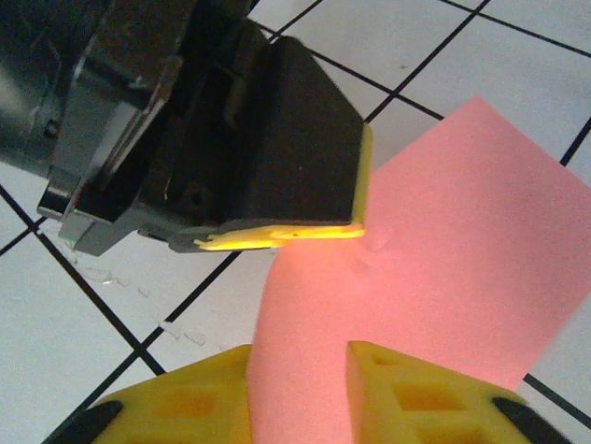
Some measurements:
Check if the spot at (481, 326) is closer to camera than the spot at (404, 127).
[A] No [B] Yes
[B]
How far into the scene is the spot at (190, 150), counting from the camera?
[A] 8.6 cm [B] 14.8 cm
[A]
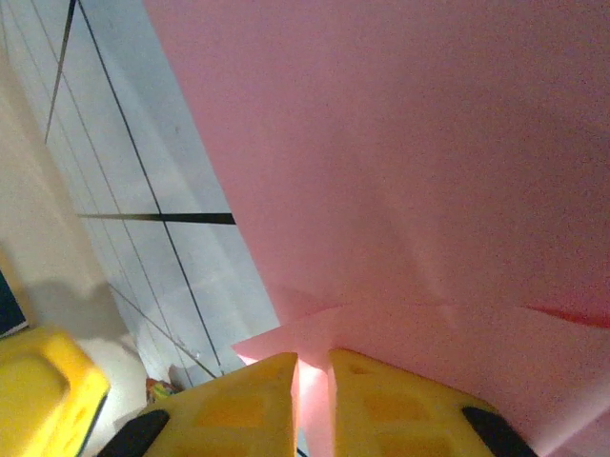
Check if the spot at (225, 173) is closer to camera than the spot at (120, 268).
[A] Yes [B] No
[A]
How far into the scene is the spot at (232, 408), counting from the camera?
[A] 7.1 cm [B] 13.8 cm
[A]
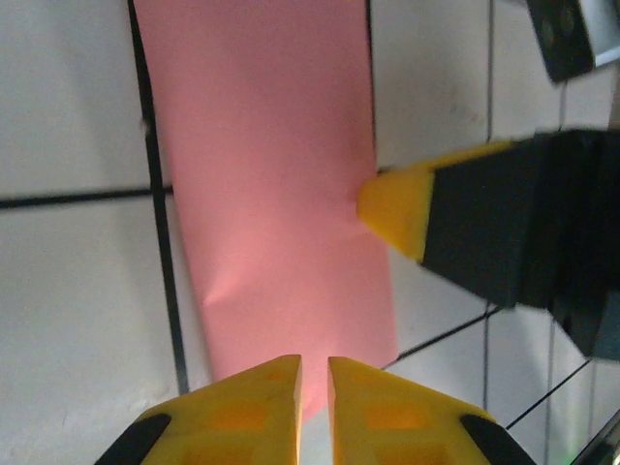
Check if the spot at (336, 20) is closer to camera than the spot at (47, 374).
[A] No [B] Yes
[A]
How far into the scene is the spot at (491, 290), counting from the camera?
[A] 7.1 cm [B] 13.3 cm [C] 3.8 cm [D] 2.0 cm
[B]
